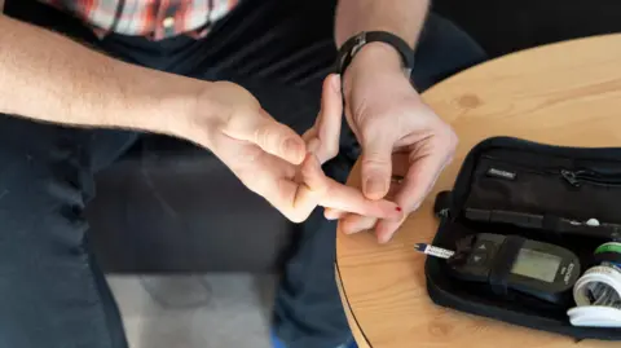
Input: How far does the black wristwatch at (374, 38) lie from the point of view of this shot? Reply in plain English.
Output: 102 centimeters or so.
